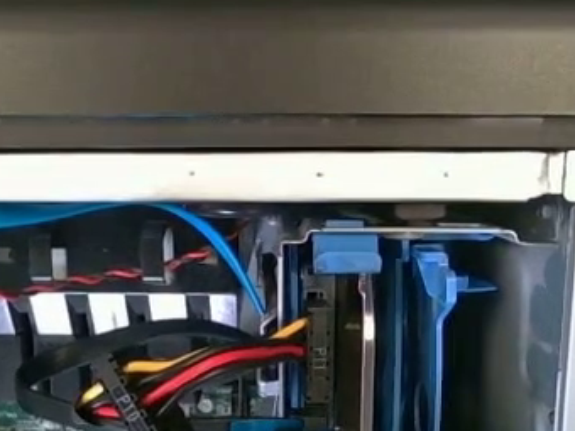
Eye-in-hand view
Prompt: How far into the scene is the spot at column 545, row 207, counting from the camera?
Response: Depth: 16.8 centimeters.

Prompt: Tell me how far into the scene the spot at column 98, row 63 sits, measured from the camera.
Response: The camera is 14.7 centimeters from the spot at column 98, row 63.

Prompt: If I'm looking through this camera, how far away is the spot at column 477, row 132?
Response: Approximately 15.0 centimeters.

Prompt: camera to the spot at column 388, row 374 distance pls
Response: Depth: 20.8 centimeters.

Prompt: Can you tell me which is farther away, the spot at column 303, row 234 or the spot at column 405, row 298?
Response: The more distant is the spot at column 405, row 298.

Prompt: How much distance separates the camera from the spot at column 308, row 146?
Response: I'd say 15.0 centimeters.

